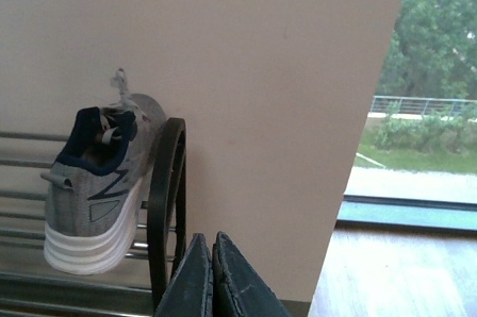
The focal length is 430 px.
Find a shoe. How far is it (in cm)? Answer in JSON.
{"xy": [97, 174], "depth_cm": 35.2}
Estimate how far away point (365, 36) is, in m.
0.498
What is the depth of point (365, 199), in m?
1.211
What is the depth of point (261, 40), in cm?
51.5
